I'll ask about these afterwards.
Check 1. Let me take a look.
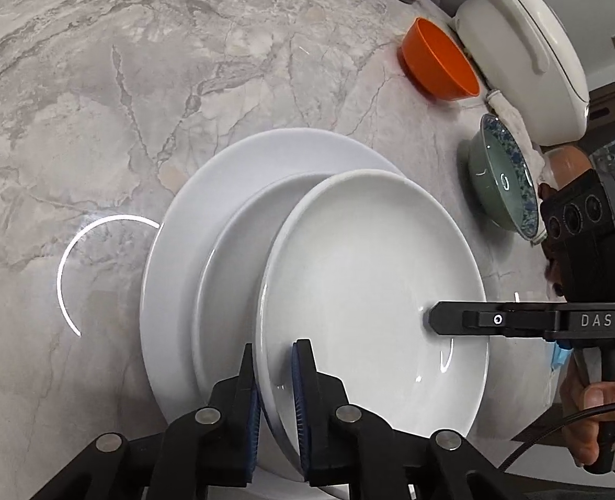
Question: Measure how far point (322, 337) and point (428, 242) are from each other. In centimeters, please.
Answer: 8.4 centimetres

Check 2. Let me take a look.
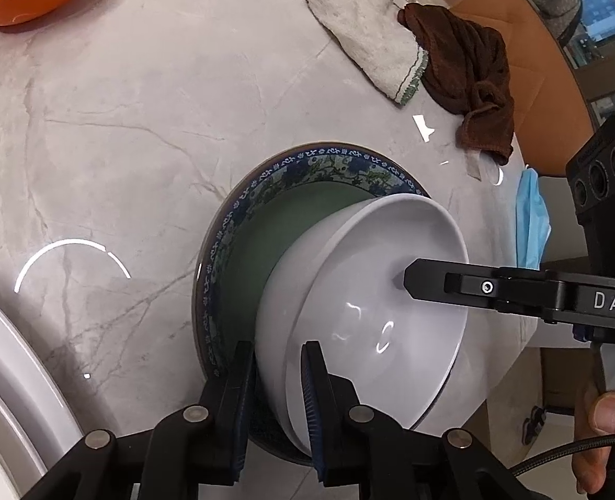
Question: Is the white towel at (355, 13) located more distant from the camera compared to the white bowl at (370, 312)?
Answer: yes

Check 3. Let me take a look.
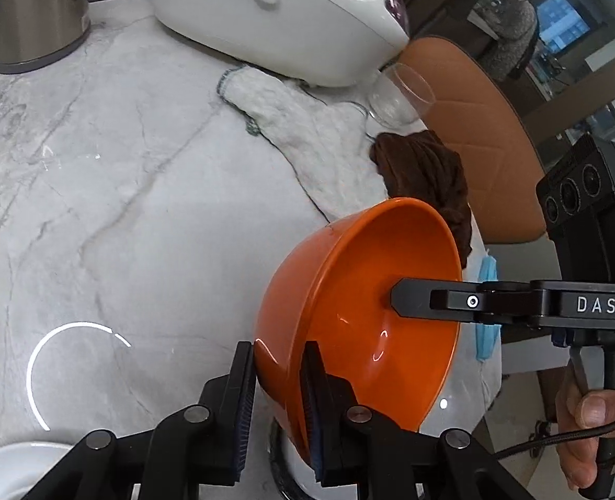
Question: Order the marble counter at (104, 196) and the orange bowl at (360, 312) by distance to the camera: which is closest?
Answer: The orange bowl is closer.

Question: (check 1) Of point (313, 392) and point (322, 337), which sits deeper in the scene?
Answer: It's point (322, 337).

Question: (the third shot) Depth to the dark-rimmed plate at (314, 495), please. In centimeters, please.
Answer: Close to 19.6 centimetres.

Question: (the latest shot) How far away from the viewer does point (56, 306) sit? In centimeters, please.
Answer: 20.3 centimetres from the camera.

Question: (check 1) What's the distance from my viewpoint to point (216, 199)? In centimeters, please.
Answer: 14.5 centimetres from the camera.

